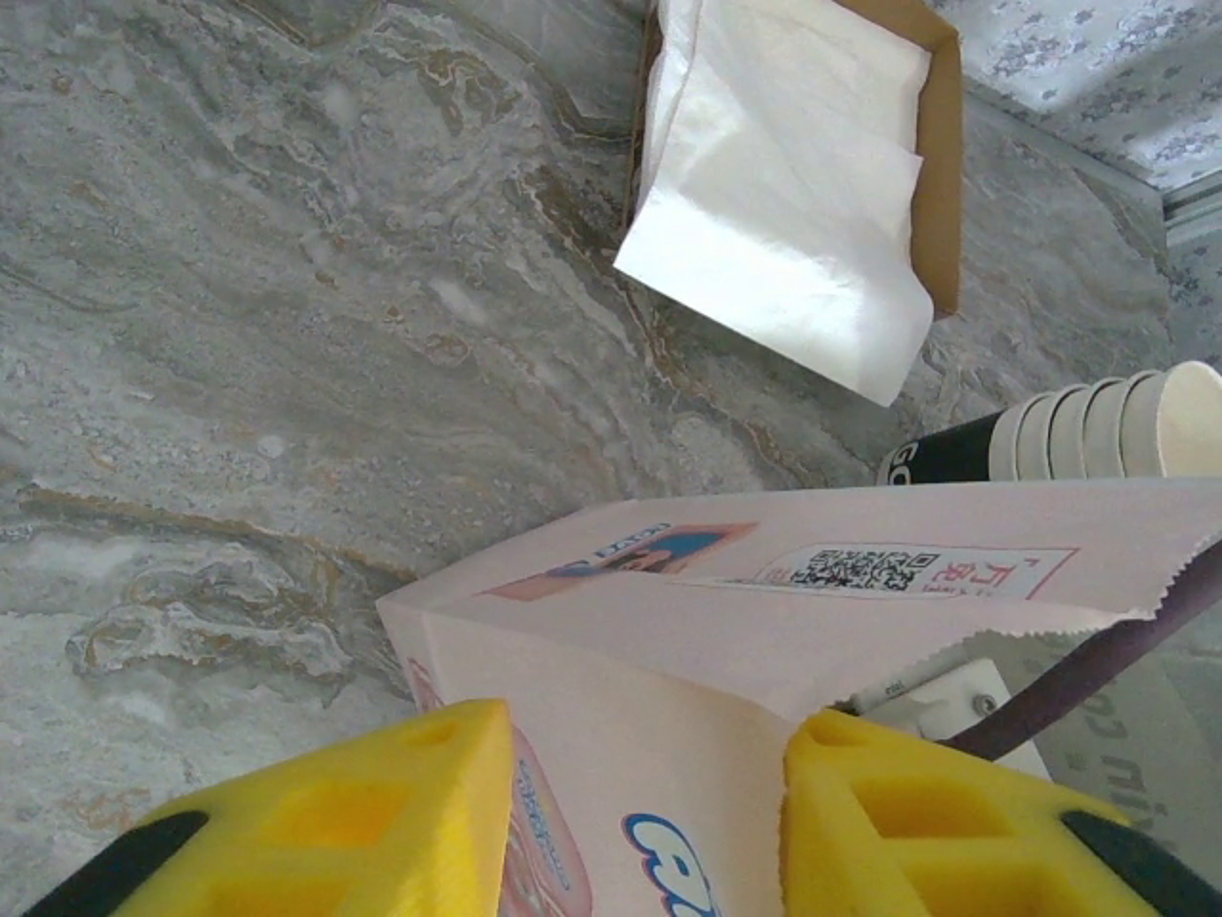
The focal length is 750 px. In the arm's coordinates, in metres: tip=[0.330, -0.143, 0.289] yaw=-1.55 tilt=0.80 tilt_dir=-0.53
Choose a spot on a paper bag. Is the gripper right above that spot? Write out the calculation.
Paper bag: pixel (659, 639)
Spot straight below the gripper: (339, 651)
Gap right in the image: about 0.022 m
Gap up in the image: about 0.012 m
Image right, in the arm's axes = (cos(yaw), sin(yaw)) = (cos(-1.55), sin(-1.55)) = (0.021, -1.000)
Image up, in the arm's axes = (-sin(yaw), cos(yaw)) = (1.000, 0.021)
Move = gap right * image right + gap up * image up = 0.022 * (0.021, -1.000) + 0.012 * (1.000, 0.021) = (0.012, -0.022) m
Target = tip + move = (0.330, -0.143) + (0.012, -0.022) = (0.342, -0.165) m
Distance to move = sqrt(0.012^2 + (-0.022)^2) = 0.025 m
Lined up (within 0.02 m)? 0.025 >= 0.02, so no
